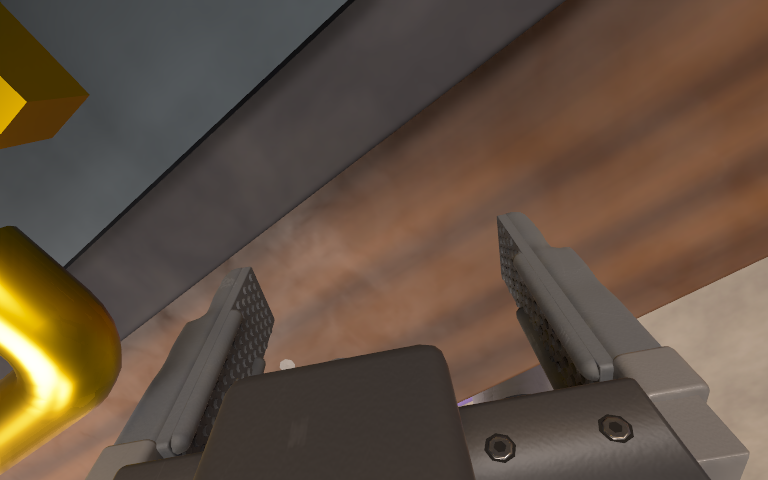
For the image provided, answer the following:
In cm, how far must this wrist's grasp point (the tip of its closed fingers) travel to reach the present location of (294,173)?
6.6

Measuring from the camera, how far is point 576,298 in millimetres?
100

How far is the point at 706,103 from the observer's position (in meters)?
0.178

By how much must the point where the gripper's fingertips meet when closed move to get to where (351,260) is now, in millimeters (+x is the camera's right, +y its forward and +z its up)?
(-16, 67, 1)

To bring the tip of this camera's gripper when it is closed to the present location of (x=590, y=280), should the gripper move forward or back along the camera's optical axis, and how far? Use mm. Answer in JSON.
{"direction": "back", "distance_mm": 52}

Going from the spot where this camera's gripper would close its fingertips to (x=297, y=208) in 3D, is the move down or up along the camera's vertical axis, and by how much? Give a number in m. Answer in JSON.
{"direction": "up", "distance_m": 0.029}

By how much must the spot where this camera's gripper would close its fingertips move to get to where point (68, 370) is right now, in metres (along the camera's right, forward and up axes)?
(-0.060, -0.080, -0.013)

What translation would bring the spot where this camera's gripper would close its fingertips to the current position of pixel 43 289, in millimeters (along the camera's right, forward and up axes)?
(-63, -82, 3)

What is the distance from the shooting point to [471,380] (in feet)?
0.833

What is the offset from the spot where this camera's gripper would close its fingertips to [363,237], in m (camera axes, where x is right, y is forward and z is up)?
(-0.009, 0.060, 0.013)

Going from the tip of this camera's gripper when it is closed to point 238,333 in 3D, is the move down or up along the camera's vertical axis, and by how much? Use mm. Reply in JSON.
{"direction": "down", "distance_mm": 19}

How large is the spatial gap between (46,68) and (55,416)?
6.8 cm

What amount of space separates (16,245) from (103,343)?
0.025 metres

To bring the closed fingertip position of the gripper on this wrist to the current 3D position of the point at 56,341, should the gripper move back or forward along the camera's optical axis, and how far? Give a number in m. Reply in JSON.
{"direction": "back", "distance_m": 0.082}

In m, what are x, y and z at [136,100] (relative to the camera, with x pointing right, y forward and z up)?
(-0.105, 0.169, 0.059)

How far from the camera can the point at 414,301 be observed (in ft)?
0.764

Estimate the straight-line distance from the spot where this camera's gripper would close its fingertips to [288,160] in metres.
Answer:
0.070

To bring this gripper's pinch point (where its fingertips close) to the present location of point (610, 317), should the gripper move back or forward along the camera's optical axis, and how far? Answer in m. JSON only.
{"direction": "back", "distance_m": 0.065}

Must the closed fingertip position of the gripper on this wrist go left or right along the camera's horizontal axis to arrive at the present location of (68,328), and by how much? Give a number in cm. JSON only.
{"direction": "left", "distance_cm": 5.9}
